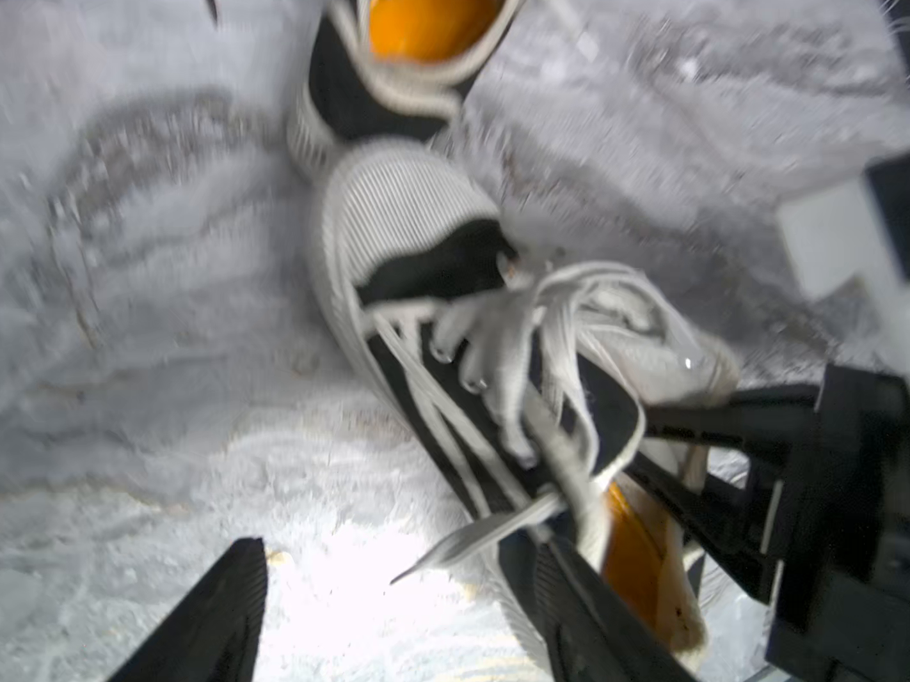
| the shoe at [518, 358] gripper-relative location (centimeters) | 3.9 to the right, then 1.2 up, then 6.2 forward |
| the orange insole at [437, 12] gripper-relative location (centimeters) | 1.8 to the right, then 12.2 up, then 20.2 forward |
